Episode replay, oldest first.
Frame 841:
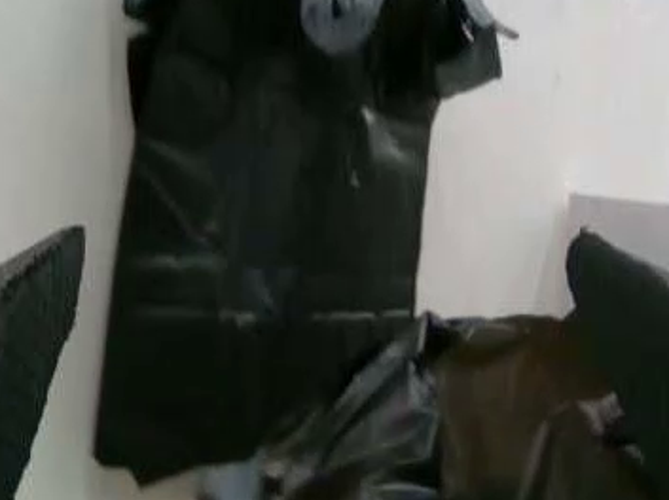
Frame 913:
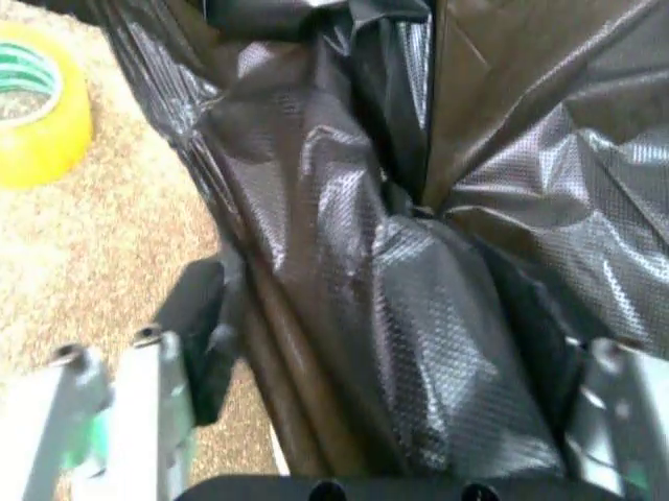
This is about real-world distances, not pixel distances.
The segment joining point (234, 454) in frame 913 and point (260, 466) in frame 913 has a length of 2.3cm.
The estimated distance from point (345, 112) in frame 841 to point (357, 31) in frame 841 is 6.4cm.
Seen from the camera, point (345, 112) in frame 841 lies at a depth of 52.1cm.
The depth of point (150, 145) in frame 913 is 36.9cm.
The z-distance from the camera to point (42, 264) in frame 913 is 29.0cm.
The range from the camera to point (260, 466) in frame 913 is 28.8cm.
